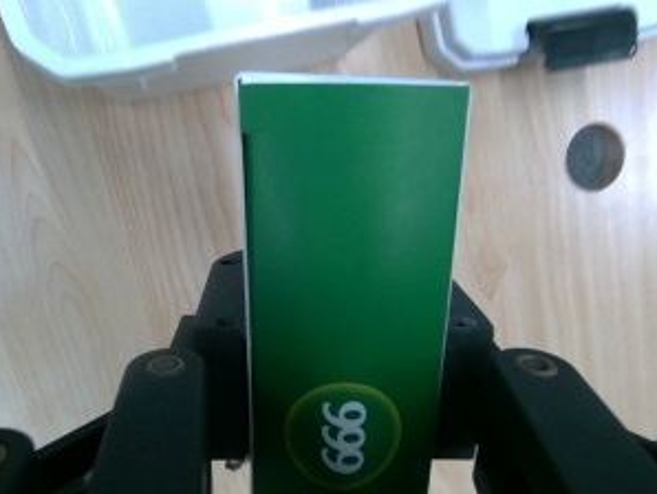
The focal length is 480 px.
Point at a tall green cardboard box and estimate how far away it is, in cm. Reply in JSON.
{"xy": [353, 140], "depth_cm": 6.2}
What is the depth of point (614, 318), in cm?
37.9
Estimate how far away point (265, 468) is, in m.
0.077
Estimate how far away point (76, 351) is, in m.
0.310
